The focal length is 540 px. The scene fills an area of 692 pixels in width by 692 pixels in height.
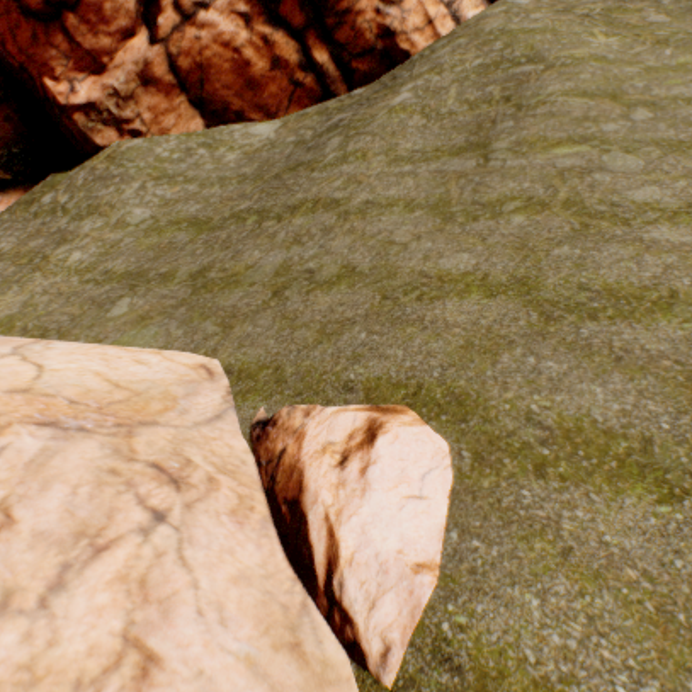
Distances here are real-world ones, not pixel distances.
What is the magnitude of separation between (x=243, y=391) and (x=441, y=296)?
158 inches

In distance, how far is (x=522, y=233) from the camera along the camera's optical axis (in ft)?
36.2

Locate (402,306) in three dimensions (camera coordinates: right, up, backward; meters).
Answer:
(1.05, 0.77, -10.17)

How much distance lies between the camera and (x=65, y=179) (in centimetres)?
2634

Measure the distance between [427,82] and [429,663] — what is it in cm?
1961

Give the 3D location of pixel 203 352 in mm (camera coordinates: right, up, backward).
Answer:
(-3068, -98, -11705)

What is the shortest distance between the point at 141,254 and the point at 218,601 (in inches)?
570

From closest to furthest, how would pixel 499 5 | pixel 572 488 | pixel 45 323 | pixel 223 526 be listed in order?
pixel 572 488, pixel 223 526, pixel 45 323, pixel 499 5

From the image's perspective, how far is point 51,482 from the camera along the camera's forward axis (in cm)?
695

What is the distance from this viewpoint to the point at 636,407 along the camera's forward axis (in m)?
7.03

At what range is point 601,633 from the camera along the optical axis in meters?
5.22

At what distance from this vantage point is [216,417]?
30.7ft

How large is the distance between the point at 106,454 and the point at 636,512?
6653 mm

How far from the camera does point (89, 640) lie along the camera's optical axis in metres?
5.43

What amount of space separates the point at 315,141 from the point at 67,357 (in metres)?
14.0

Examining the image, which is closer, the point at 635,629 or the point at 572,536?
the point at 635,629

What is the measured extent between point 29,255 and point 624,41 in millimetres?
23588

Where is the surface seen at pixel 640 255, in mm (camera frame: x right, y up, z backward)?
(5116, 1603, -9414)

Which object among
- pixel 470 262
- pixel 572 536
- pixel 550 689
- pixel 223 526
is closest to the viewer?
pixel 550 689

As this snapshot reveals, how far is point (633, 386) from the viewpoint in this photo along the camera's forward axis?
727 centimetres

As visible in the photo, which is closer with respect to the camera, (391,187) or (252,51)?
(391,187)

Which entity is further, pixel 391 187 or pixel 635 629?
pixel 391 187

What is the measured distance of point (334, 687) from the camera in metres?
5.42
